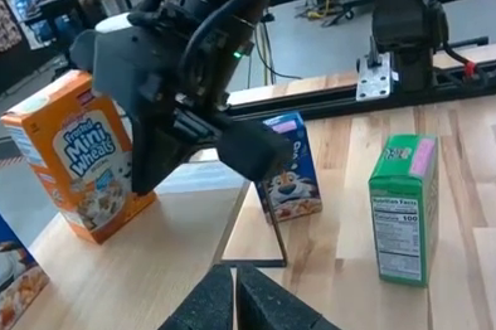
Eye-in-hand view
Suppose the orange box at [62, 124] gets bumped rightward in the photo. Does that move it toward the centre?
Yes
For a person standing where the camera is and facing the same way, which hand, right or left, is farther from the orange box at [62, 124]?
Right
